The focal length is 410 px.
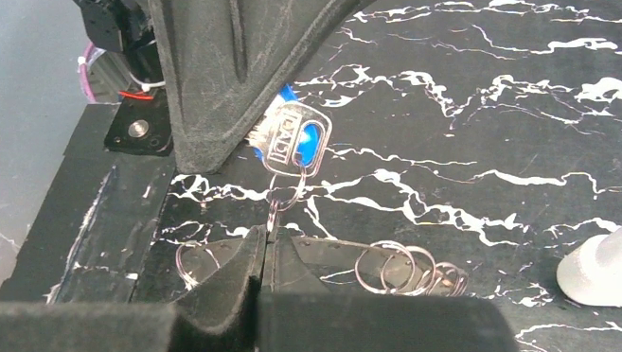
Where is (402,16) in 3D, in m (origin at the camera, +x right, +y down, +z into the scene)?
(0.092, -0.161, 0.422)

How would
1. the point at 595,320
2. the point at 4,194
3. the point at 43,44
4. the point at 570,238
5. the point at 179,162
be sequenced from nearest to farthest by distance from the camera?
the point at 179,162, the point at 595,320, the point at 570,238, the point at 4,194, the point at 43,44

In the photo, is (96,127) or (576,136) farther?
(96,127)

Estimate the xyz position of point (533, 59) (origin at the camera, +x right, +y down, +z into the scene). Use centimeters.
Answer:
(19.6, -10.3, 37.4)

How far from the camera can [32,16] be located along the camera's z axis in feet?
1.686

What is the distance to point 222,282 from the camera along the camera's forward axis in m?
0.089

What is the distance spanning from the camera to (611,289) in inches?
9.15

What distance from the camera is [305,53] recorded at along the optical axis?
124 mm

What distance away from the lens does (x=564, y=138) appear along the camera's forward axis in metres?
0.331

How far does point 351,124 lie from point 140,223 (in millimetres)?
202

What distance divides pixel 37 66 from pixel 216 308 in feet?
1.695

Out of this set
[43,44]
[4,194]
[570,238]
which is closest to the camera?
[570,238]

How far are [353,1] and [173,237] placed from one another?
264 millimetres

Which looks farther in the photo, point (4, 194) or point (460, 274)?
point (4, 194)

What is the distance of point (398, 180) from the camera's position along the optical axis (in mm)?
331

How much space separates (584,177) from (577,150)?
0.077 ft

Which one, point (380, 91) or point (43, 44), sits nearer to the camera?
point (380, 91)

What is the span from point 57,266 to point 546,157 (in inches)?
15.91

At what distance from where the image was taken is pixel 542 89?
35.6 centimetres

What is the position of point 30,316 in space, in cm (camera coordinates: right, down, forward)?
(-2.2, 1.1, 3.1)

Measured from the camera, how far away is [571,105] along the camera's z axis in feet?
1.132

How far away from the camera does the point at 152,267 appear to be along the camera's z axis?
320 mm

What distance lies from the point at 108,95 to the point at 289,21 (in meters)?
0.366
